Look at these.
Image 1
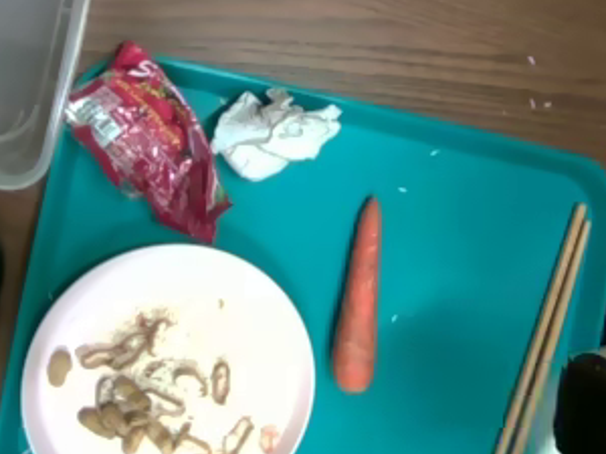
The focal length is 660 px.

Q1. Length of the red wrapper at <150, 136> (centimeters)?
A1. 11.8 cm

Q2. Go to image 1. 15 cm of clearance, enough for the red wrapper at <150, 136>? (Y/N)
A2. Y

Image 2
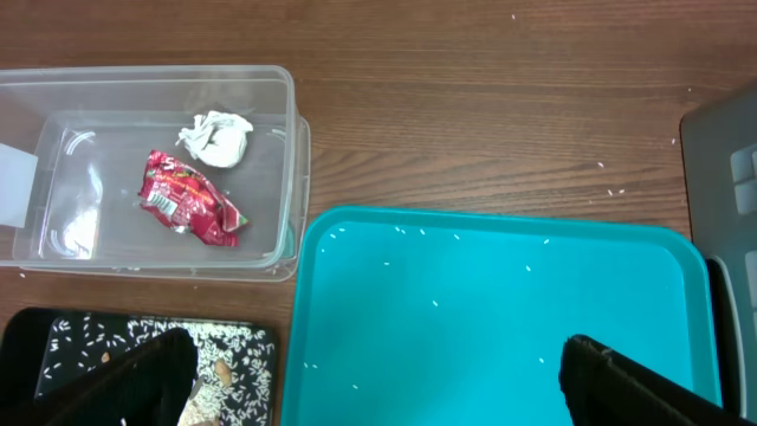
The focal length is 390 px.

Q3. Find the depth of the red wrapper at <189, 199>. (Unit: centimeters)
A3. 40.9 cm

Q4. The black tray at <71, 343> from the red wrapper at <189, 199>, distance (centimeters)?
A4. 19.7 cm

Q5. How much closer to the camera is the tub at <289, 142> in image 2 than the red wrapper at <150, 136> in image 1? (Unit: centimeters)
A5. 7.4 cm

